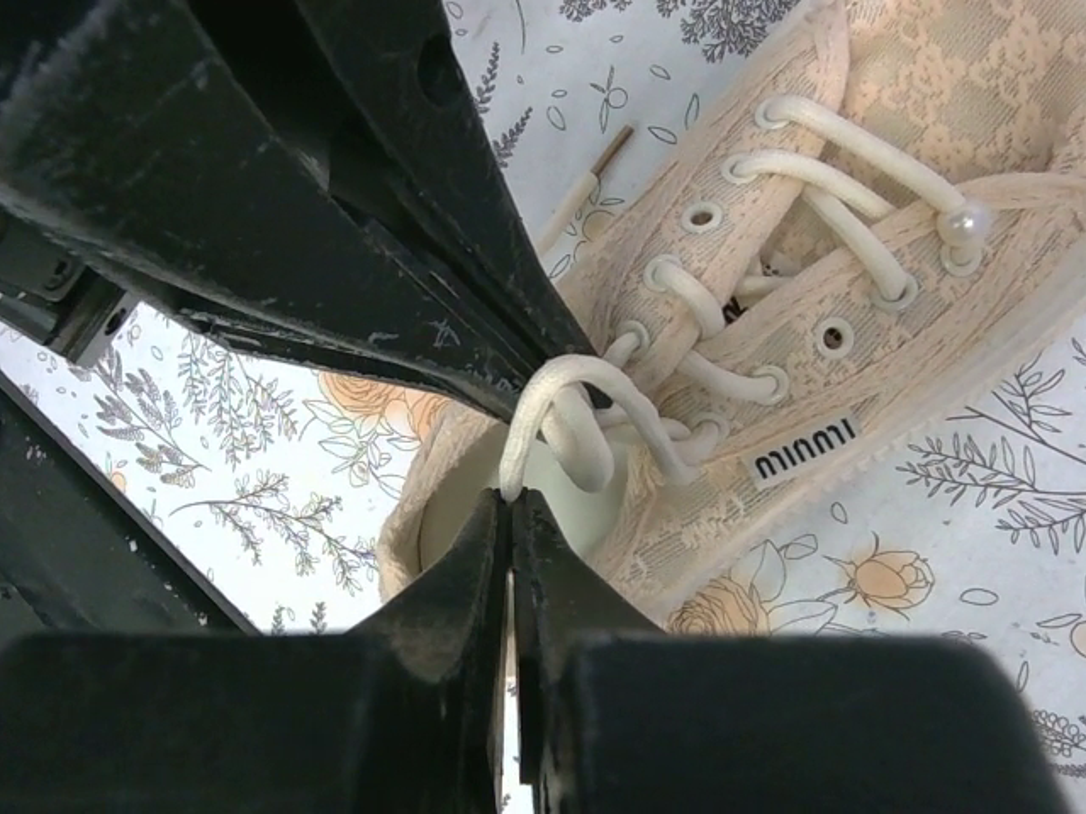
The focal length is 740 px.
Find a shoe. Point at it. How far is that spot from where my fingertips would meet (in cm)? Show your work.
Where the fingertips would meet: at (512, 505), depth ≈ 14.9 cm
Shoe: at (966, 194), depth ≈ 14.7 cm
Forward = object depth − fingertip depth = 14.7 − 14.9 = -0.2 cm
Right of the fingertips ≈ 9.2 cm
Down from the fingertips ≈ -6.3 cm
Straight-line distance = √(forward² + right² + down²) = √((-0.2)² + 9.2² + (-6.3)²) = 11.2 cm
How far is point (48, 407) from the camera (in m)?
0.34
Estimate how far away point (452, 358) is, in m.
0.11
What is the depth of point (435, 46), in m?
0.09
